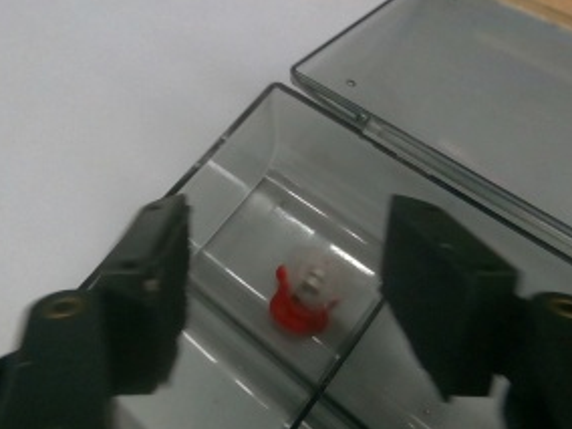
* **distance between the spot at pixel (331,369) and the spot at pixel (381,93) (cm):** 11.1
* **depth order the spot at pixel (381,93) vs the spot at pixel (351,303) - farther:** spot at pixel (381,93)
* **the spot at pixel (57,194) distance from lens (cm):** 16.5
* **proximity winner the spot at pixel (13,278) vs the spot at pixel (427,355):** spot at pixel (427,355)
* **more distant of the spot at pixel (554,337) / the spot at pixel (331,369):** spot at pixel (331,369)
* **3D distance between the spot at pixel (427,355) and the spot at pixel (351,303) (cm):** 7.5
